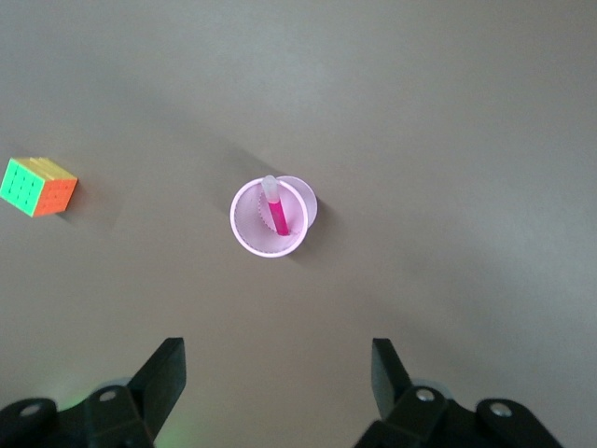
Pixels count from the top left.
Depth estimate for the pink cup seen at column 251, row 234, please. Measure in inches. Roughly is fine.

17

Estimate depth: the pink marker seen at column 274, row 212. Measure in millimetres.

431

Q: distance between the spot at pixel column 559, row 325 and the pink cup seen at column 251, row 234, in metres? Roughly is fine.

0.42

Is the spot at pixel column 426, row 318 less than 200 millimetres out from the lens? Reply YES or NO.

NO

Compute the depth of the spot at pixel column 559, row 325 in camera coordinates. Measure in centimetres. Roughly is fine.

47

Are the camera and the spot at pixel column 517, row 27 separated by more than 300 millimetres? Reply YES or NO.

YES

